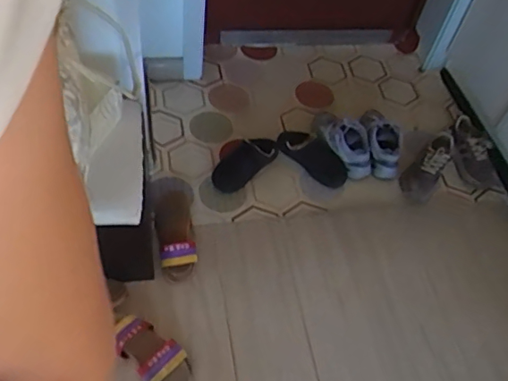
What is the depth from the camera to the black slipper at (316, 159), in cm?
167.3
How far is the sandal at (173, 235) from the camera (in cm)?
146.2
